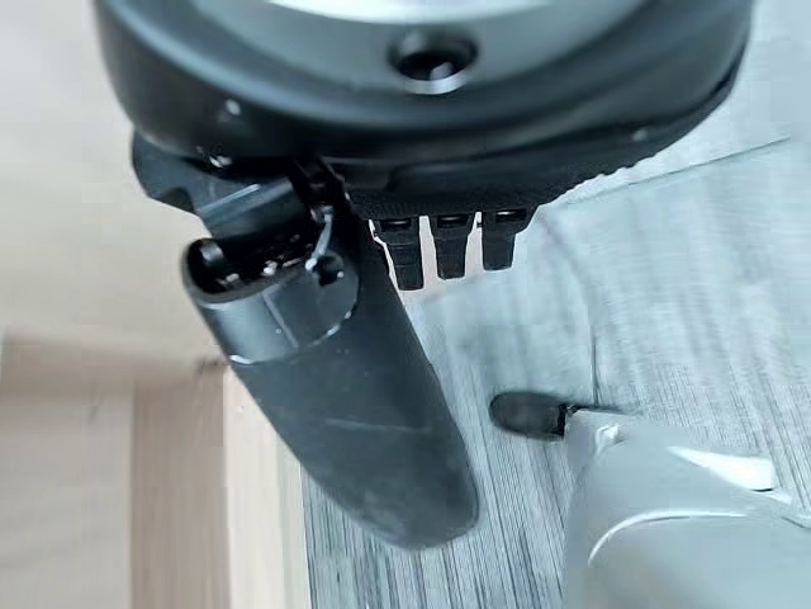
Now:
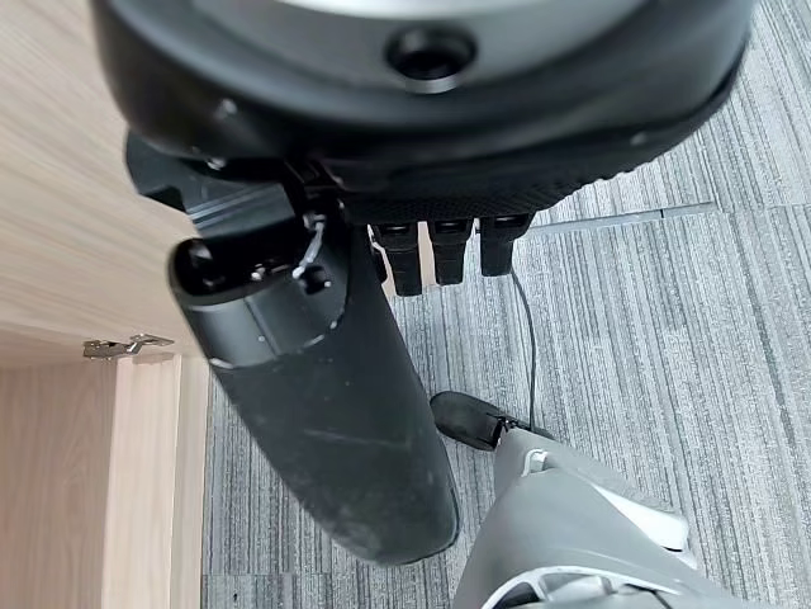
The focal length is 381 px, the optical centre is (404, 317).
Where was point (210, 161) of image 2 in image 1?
on the gripper
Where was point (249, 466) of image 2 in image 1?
hidden
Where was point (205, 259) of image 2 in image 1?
on the gripper
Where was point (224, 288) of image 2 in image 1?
on the gripper
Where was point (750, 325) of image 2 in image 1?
out of view
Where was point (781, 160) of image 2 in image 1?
out of view
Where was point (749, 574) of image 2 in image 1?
out of view
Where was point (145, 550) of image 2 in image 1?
[259, 536]
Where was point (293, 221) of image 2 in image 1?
on the gripper
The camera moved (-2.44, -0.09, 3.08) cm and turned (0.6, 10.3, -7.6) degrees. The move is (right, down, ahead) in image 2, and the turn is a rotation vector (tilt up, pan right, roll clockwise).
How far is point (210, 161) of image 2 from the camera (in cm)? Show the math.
Same point in image 1: it moves with the camera, so can't triangulate
Depth by eye ≈ 5.7 cm
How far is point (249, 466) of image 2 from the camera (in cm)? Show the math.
Same point in image 1: hidden, so can't triangulate
Depth by eye ≈ 56.8 cm
